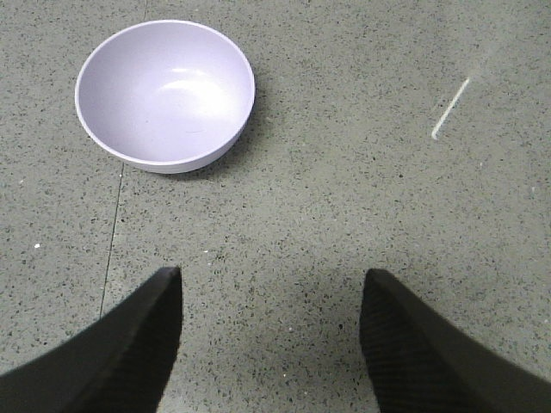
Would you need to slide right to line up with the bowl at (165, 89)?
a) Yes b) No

b)

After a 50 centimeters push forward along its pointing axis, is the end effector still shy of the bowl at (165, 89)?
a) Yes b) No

b)

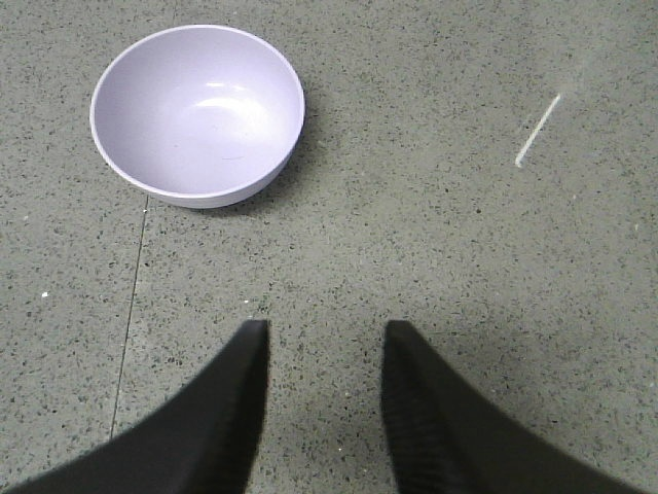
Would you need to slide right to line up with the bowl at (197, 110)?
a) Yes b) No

b)

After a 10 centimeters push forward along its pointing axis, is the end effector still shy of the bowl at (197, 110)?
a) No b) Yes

b)

